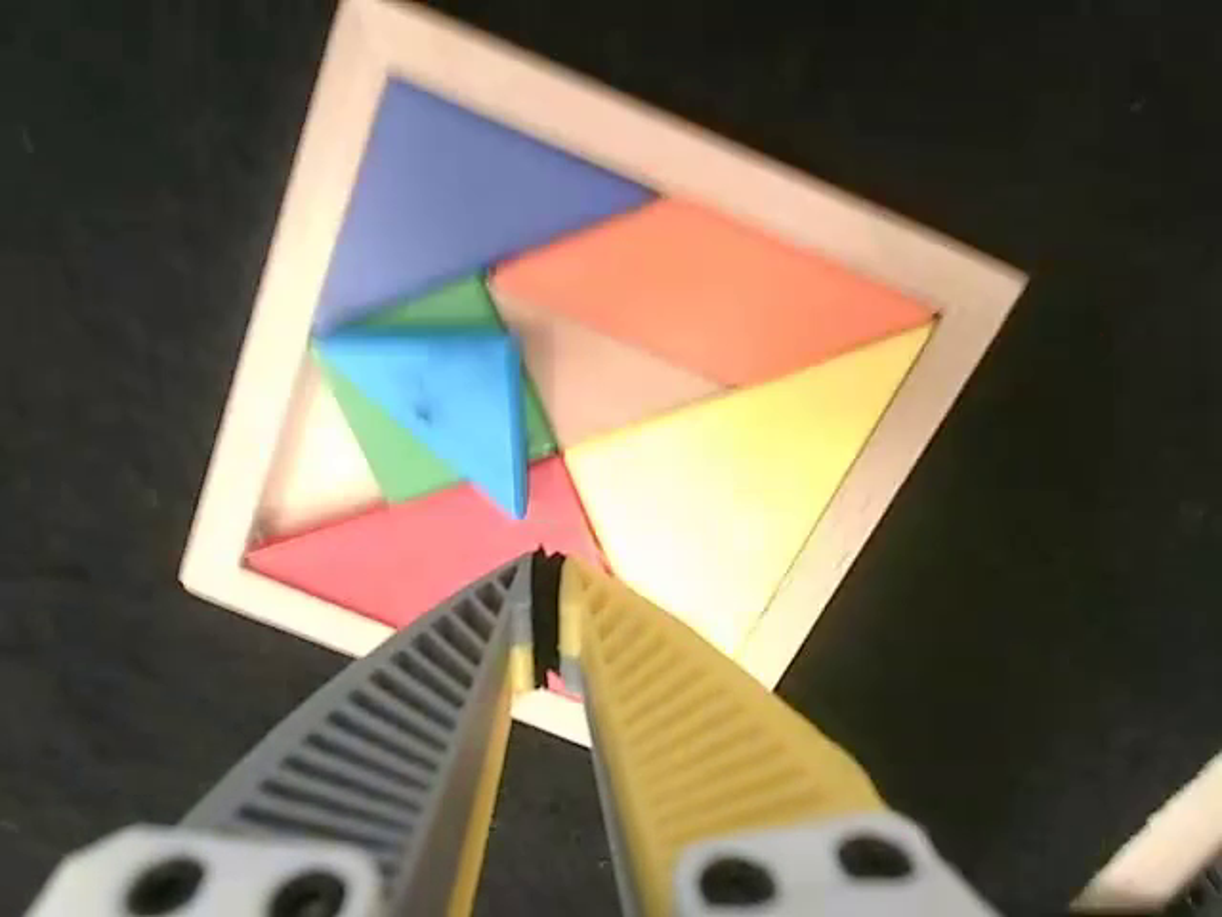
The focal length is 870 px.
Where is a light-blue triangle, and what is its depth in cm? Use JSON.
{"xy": [447, 383], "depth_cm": 15.6}
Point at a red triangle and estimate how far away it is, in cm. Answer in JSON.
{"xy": [388, 562], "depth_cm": 17.3}
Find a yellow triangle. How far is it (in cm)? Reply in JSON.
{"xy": [707, 495], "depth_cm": 16.5}
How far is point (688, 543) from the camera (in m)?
0.169
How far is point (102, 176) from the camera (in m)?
0.163
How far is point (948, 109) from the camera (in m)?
0.150
